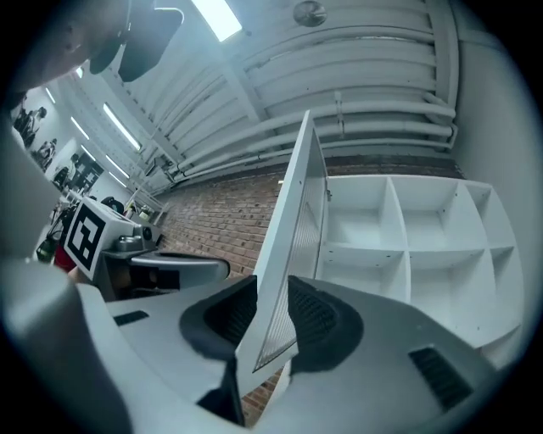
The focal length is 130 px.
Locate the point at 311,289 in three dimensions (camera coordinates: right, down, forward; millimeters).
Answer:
(28, 52, 80)

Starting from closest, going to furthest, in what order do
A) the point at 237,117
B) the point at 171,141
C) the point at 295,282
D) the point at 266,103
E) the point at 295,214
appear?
the point at 295,282 < the point at 295,214 < the point at 266,103 < the point at 237,117 < the point at 171,141

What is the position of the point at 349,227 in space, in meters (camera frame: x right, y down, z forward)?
(0.397, 0.064, 0.593)

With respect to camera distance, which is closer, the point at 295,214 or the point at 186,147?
the point at 295,214

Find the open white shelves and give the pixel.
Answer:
(408, 246)

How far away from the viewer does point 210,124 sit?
1.414 m

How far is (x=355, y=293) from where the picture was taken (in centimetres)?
6.6

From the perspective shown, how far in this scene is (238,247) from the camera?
898mm

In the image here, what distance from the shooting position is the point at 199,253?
1.027m

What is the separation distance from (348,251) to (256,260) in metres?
0.571

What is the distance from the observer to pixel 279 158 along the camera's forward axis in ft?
4.298

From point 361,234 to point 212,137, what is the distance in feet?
6.781

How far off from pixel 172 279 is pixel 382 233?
705mm

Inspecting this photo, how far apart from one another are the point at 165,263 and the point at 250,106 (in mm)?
1372

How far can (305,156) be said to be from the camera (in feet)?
0.789

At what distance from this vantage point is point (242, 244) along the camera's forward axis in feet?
2.965

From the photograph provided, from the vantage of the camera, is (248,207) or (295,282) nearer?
(295,282)

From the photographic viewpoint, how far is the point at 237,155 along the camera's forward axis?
4.290 ft
